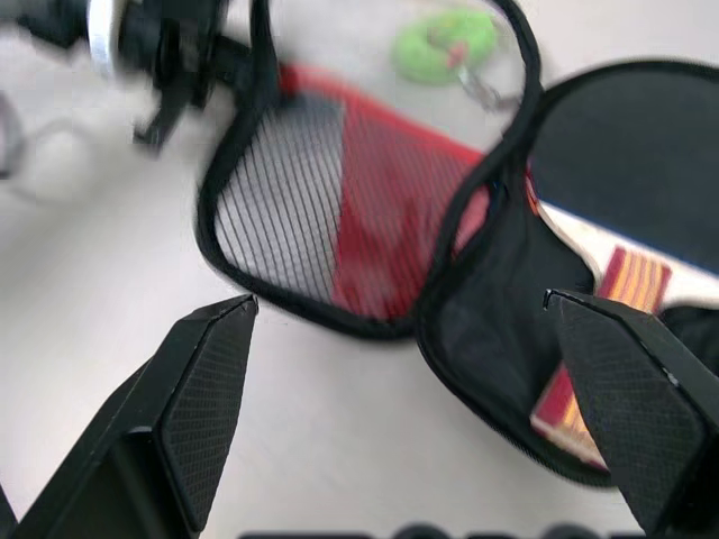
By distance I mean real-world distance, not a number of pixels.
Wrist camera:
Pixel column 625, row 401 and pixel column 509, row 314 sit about 6.0 in from each other.
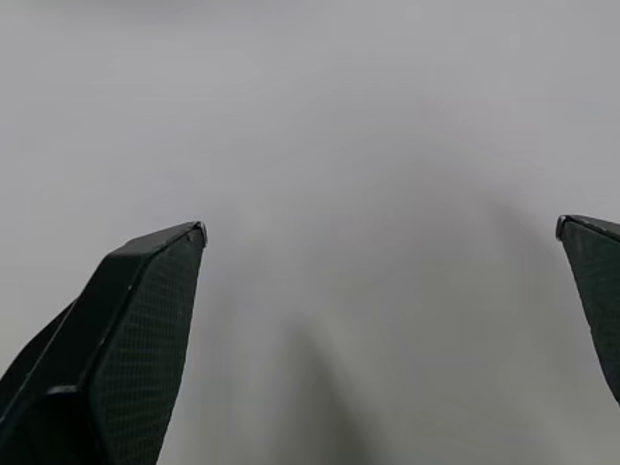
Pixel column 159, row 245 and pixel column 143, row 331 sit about 0.6 in from each other.
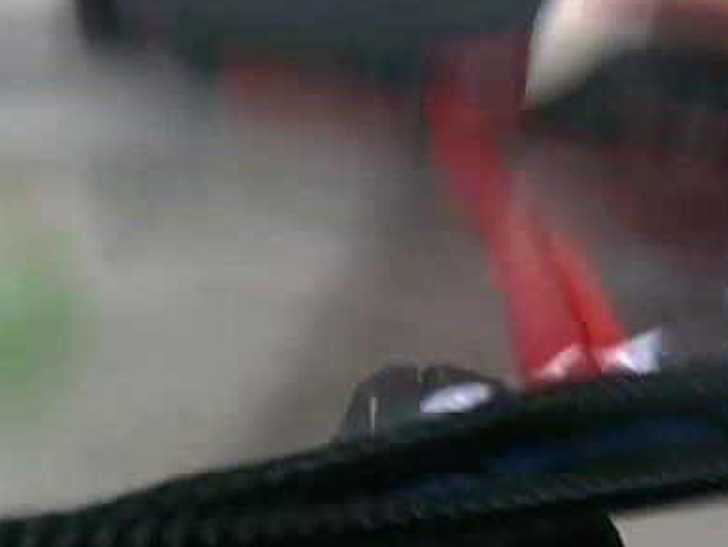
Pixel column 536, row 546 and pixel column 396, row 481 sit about 0.6 in from each other.
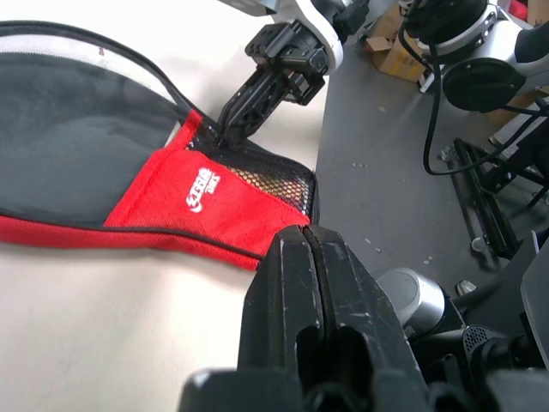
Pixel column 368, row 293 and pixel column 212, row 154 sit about 8.2 in from each other.
